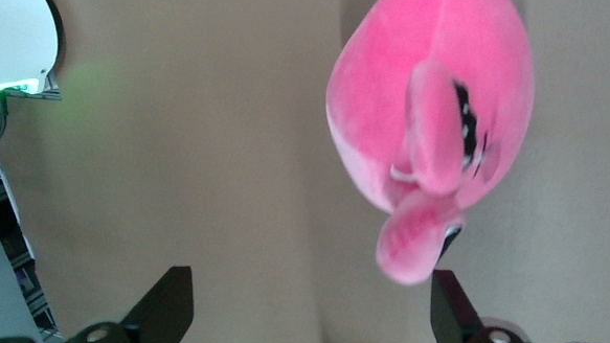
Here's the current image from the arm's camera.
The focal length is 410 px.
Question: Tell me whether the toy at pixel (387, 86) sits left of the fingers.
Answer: no

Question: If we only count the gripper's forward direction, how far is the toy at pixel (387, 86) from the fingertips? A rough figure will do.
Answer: 0.08 m

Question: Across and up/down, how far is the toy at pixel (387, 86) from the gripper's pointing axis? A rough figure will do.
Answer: 0.04 m to the right; 0.09 m up

